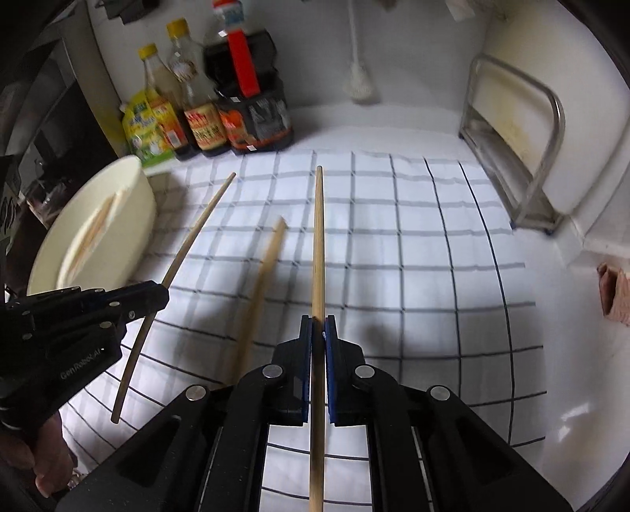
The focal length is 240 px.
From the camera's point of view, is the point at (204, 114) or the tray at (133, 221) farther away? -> point at (204, 114)
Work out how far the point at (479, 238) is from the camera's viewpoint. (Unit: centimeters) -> 19.5
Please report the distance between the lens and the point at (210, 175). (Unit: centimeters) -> 29.6
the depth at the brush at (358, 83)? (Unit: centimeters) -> 28.0
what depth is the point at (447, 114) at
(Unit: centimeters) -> 30.0
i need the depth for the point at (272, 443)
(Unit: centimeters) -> 14.0
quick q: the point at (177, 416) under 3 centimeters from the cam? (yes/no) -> no
